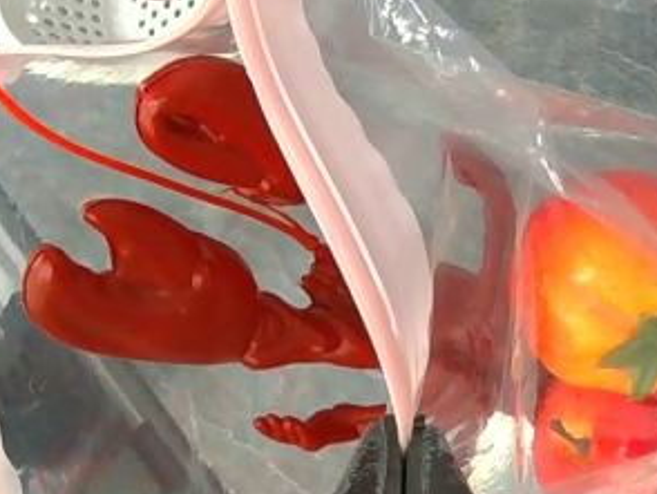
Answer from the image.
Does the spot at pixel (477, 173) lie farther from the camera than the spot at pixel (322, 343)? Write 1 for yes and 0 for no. 0
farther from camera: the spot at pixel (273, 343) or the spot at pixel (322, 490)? spot at pixel (322, 490)
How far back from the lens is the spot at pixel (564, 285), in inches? 7.6
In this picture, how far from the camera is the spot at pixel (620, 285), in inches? 7.8
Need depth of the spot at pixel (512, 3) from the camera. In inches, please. 18.2
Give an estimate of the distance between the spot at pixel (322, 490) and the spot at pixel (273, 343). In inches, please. 10.4
